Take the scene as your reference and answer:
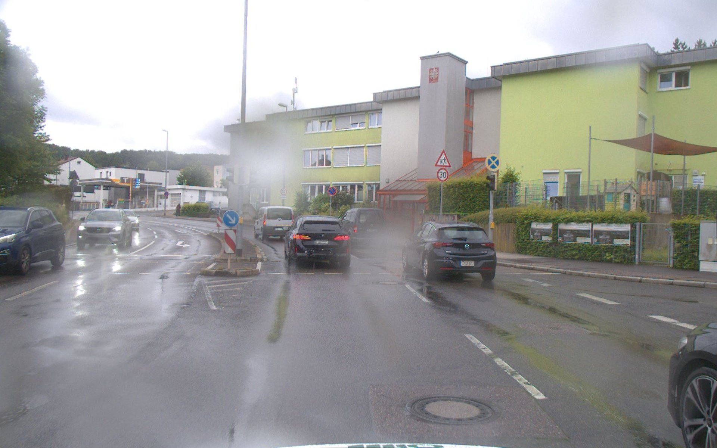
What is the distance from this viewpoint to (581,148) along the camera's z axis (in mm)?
36981

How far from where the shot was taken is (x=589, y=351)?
7.18 meters

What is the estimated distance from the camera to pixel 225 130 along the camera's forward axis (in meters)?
70.3

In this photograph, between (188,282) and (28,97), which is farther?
(28,97)

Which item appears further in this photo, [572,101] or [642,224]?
[572,101]

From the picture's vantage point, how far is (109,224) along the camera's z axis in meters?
26.0

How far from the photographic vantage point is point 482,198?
2990 cm

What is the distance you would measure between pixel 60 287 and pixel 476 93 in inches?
1465

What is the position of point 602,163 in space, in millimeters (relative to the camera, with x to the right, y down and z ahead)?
(14443, -3303, 36506)

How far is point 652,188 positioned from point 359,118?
33.7 m

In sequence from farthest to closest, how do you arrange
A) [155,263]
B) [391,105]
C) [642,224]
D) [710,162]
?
[391,105] → [710,162] → [642,224] → [155,263]

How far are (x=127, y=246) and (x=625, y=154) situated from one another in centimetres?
2789

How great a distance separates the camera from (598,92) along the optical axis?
36.8 m

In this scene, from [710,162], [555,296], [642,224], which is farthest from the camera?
[710,162]

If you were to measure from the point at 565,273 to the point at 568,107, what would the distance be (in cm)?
2302

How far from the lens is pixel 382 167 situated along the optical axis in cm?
5012

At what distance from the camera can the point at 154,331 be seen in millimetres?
7894

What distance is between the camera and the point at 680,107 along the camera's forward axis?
119ft

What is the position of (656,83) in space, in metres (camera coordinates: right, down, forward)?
(18.05, -8.10, 37.26)

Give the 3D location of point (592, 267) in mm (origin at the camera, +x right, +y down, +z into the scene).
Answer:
(6735, 1313, 17841)

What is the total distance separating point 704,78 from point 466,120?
15.3m

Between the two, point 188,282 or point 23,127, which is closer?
point 188,282

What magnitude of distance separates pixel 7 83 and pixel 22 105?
944 mm
